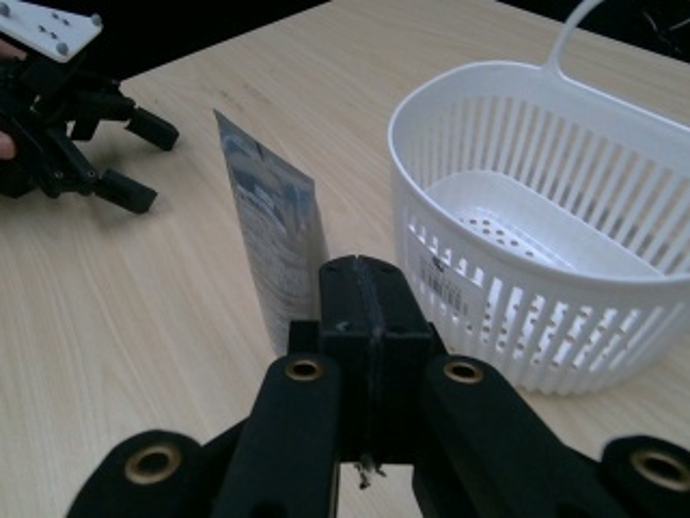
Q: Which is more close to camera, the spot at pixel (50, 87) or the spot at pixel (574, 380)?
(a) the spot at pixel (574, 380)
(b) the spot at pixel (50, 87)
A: (a) the spot at pixel (574, 380)
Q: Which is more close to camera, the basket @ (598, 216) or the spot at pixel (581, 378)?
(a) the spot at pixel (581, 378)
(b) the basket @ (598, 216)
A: (a) the spot at pixel (581, 378)
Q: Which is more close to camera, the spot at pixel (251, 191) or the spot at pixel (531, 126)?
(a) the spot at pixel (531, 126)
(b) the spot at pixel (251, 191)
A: (b) the spot at pixel (251, 191)
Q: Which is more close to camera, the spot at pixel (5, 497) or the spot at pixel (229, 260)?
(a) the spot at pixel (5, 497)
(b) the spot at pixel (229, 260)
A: (a) the spot at pixel (5, 497)
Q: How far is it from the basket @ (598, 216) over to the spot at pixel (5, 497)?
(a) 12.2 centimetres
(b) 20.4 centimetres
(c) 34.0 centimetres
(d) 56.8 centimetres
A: (c) 34.0 centimetres
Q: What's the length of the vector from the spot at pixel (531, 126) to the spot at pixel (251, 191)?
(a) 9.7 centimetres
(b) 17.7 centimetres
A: (b) 17.7 centimetres
